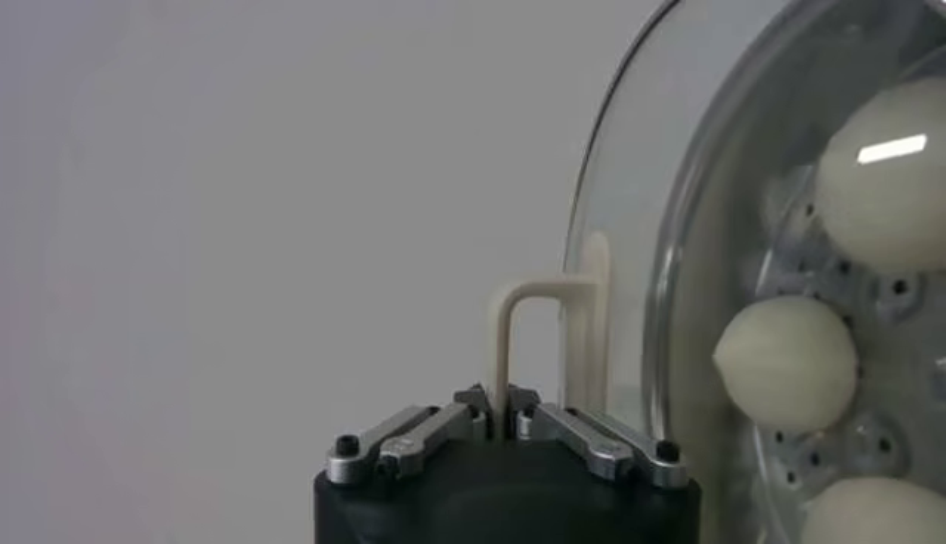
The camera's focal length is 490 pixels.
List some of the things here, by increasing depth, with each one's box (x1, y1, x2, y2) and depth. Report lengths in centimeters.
white steamed bun: [816, 78, 946, 273]; 19.8 cm
white steamed bun: [714, 296, 857, 432]; 25.3 cm

